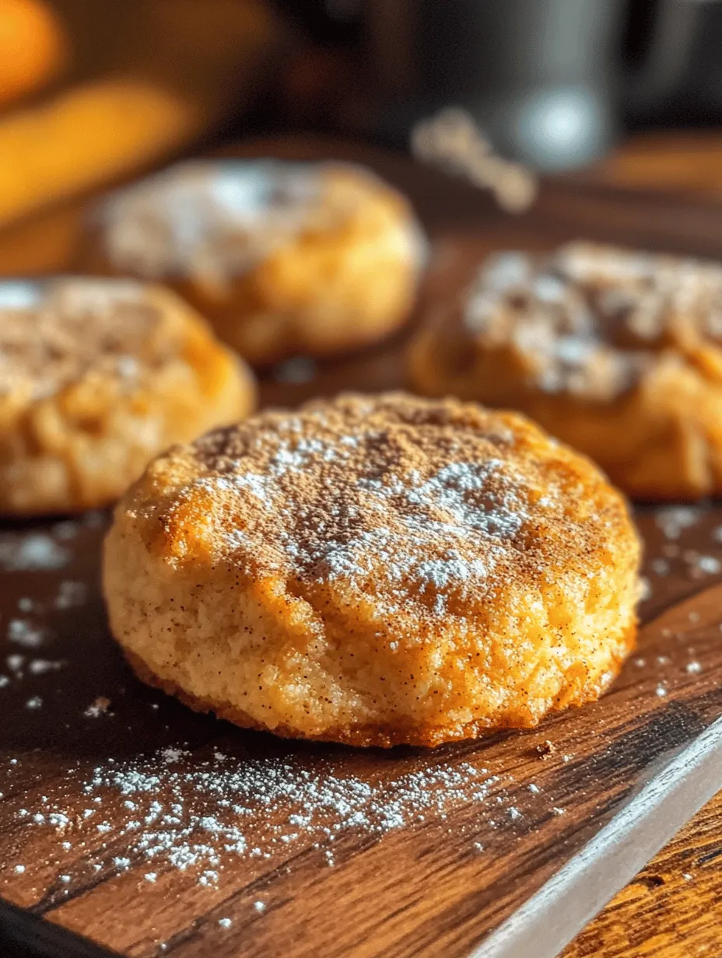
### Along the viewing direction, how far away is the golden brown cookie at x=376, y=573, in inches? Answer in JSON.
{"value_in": 9.6}

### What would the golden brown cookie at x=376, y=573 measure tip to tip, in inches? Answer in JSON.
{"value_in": 2.9}

